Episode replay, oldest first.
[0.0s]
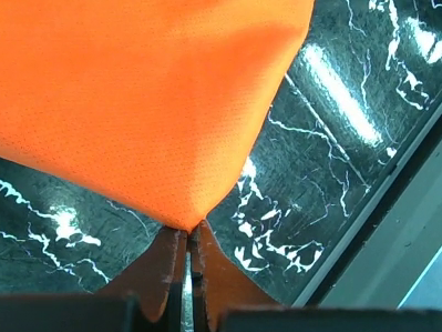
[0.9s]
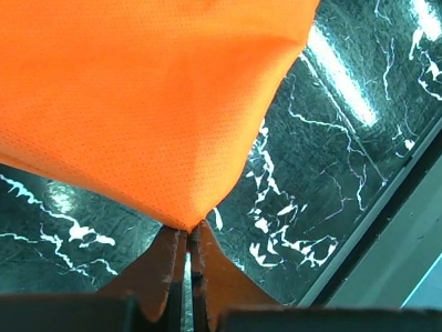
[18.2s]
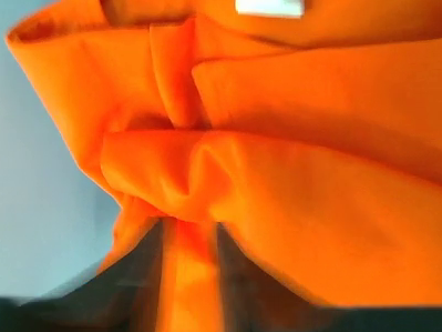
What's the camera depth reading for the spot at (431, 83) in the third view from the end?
35.1cm
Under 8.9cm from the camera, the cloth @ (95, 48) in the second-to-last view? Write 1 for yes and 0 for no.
0
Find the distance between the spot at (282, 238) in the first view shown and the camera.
31.6cm
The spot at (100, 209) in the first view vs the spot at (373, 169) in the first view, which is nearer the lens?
the spot at (100, 209) in the first view
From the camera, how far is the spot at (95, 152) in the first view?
13.5cm
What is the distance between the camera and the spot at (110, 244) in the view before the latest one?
21.9cm
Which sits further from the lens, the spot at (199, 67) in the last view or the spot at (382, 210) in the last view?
the spot at (199, 67) in the last view
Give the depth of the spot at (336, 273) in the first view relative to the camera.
37.6cm
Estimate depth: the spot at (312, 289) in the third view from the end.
36.3cm
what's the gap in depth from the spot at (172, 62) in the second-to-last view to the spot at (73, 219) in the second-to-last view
4.3cm
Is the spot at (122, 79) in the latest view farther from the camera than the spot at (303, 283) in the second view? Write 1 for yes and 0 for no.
0
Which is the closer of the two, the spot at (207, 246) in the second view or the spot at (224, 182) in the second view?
the spot at (207, 246) in the second view
